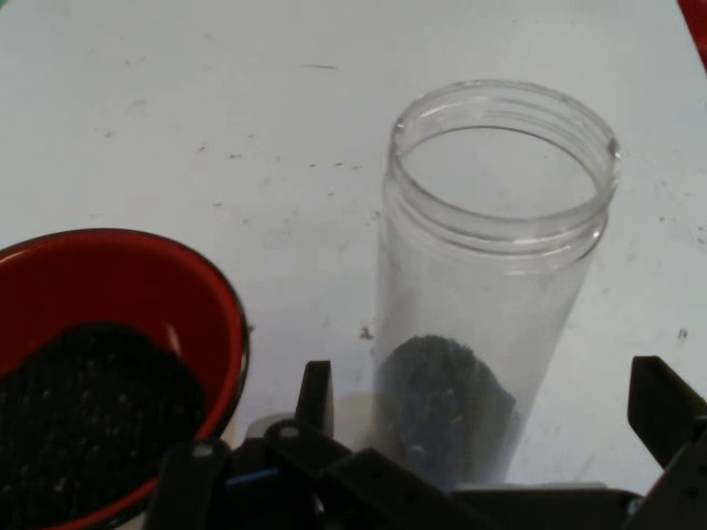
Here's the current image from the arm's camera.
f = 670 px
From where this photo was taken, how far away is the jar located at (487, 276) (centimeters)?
~18cm

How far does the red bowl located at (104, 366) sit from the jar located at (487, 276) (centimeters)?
~22cm

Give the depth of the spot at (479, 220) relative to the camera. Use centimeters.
~16cm

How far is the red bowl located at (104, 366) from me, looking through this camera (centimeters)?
~33cm

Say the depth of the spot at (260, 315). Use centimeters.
~36cm

